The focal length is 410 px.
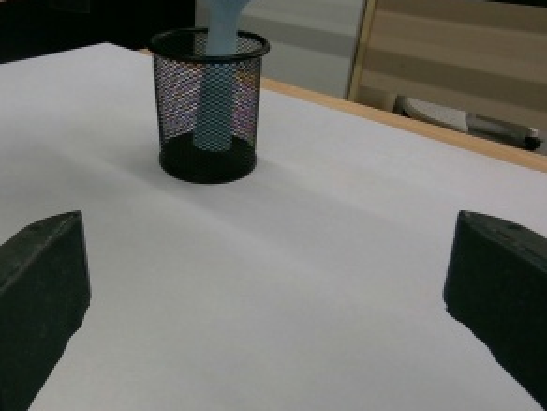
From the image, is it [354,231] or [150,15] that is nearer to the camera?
[354,231]

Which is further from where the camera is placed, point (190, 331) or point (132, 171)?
point (132, 171)

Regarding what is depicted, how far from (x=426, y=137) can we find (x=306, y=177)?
0.163 metres

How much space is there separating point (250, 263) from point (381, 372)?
0.302 ft

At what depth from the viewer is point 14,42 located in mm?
952

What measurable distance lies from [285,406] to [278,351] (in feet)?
0.089

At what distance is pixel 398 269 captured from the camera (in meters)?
0.255

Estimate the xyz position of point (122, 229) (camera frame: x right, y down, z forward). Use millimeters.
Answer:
(-99, 16, 257)

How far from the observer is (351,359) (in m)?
0.198

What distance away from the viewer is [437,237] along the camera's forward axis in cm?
28.7

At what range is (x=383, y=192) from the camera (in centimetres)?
32.9

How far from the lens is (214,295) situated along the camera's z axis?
0.220m

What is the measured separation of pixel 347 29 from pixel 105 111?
122.4 centimetres

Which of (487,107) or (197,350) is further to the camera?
(487,107)

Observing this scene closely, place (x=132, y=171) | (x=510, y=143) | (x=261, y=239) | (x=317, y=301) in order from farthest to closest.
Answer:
(x=510, y=143) → (x=132, y=171) → (x=261, y=239) → (x=317, y=301)

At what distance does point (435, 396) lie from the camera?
0.187 m

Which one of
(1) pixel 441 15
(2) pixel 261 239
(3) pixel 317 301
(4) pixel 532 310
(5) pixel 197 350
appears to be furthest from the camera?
(1) pixel 441 15

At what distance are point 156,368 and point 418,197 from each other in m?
0.234

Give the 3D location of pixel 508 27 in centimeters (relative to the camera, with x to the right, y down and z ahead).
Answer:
(66.2, -50.6, 121.9)

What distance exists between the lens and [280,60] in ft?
5.340

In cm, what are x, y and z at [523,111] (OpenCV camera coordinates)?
(75.1, -28.4, 130.7)

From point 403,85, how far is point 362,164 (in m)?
1.211

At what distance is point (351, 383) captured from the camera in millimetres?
187
